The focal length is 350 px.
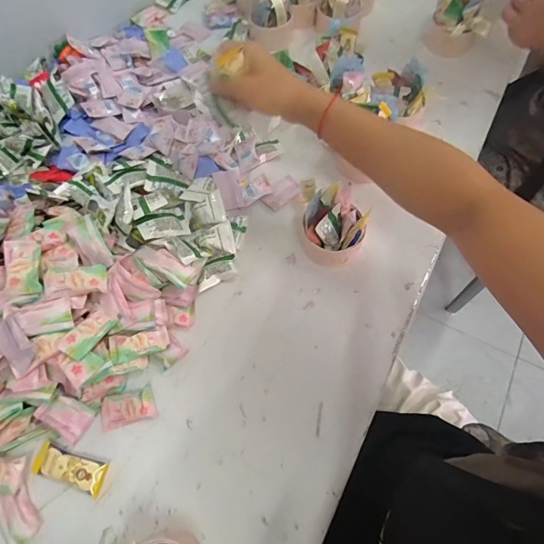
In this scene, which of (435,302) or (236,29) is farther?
(435,302)

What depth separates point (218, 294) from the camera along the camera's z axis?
0.47 metres

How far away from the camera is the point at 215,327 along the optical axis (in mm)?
452

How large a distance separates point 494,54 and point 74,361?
2.764 ft

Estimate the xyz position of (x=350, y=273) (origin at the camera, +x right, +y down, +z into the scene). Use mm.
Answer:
(107, 3, 478)

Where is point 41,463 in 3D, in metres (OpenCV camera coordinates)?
(-0.248, 0.207, 0.382)

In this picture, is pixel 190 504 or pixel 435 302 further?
pixel 435 302

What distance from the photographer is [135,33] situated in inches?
27.32

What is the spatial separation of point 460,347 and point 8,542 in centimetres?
124.8

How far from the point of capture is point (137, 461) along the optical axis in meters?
0.39

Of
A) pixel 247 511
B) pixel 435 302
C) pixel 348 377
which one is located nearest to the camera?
pixel 247 511

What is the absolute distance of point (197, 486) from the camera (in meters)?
0.38

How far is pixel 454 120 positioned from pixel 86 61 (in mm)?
630

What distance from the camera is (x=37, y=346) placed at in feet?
1.26

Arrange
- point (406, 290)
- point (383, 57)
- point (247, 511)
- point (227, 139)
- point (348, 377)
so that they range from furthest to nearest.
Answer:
point (383, 57) > point (227, 139) > point (406, 290) > point (348, 377) > point (247, 511)

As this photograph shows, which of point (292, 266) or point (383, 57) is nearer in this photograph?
point (292, 266)

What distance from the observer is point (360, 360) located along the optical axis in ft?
1.40

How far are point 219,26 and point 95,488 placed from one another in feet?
2.63

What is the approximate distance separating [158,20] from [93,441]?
0.77 m

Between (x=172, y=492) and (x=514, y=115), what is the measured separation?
870mm

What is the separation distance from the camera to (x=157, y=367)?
433 millimetres

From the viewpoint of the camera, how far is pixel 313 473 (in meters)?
0.38

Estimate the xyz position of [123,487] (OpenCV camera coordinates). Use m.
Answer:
(-0.160, 0.234, 0.379)
